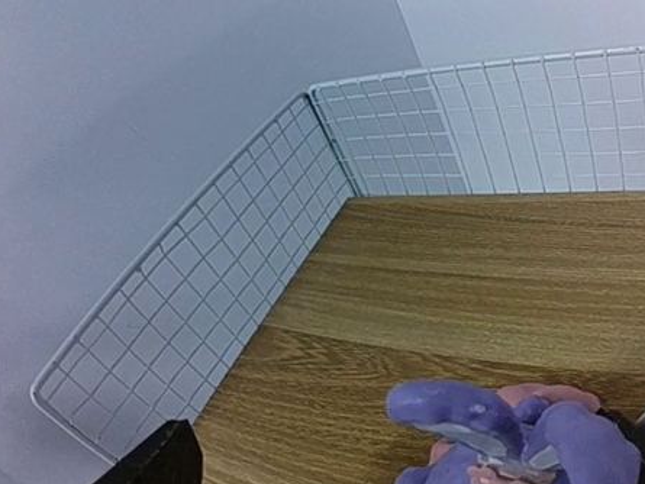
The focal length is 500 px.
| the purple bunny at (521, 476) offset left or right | 2.5 cm right. |
